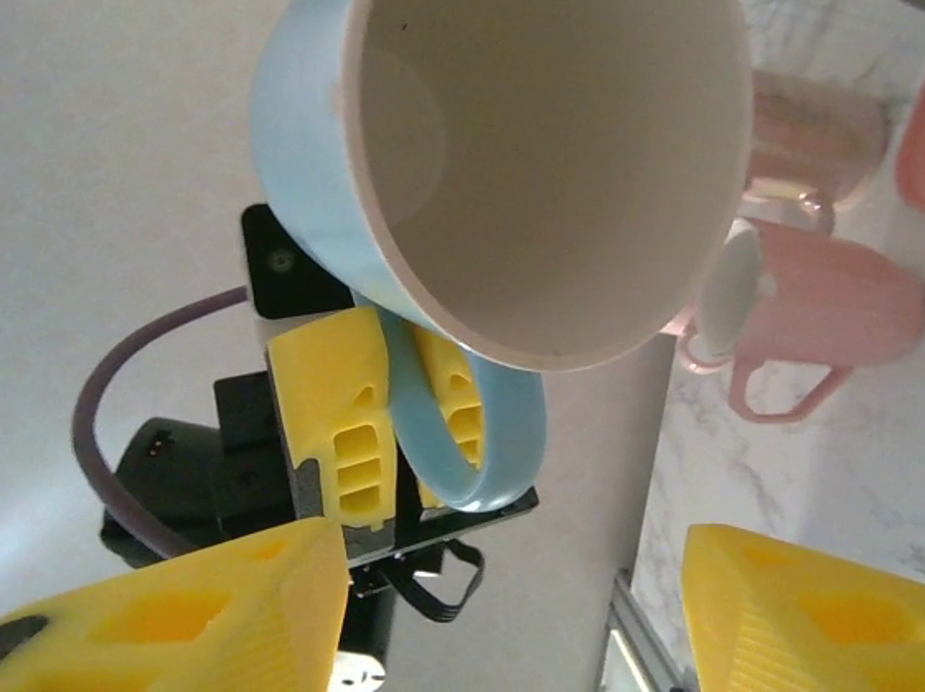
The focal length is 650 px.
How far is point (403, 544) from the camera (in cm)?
18.8
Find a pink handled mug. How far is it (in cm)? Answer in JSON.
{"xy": [833, 315], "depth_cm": 35.9}
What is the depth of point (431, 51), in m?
0.164
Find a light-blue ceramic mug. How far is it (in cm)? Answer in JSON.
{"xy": [544, 132], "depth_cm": 15.9}
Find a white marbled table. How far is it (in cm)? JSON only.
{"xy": [874, 463], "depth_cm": 39.7}
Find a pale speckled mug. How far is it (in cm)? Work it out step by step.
Pixel: (808, 132)
Endpoints: (797, 204), (826, 84)
Size in the image = sqrt((826 - 797)^2 + (204 - 84)^2) = 123 px
Physical size: about 8.3 cm
Depth = focal length * physical size / size in the image = 650 * 8.3 / 123 = 43.9 cm
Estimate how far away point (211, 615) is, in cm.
7.0
